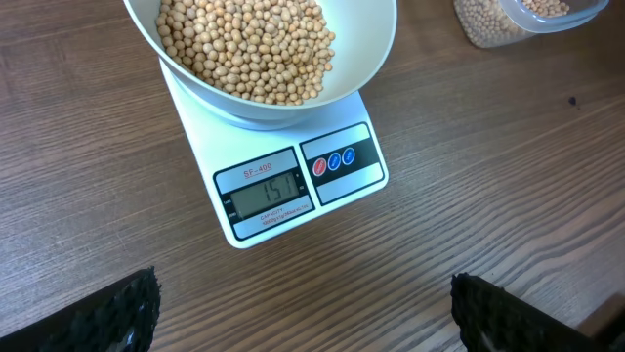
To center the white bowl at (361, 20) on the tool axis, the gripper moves 3.7 cm to the right and 7.4 cm up.
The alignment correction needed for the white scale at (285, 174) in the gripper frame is 2.2 cm to the left and 3.9 cm down.
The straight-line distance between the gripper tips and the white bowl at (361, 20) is 21.3 cm.
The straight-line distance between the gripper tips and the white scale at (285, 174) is 16.6 cm.
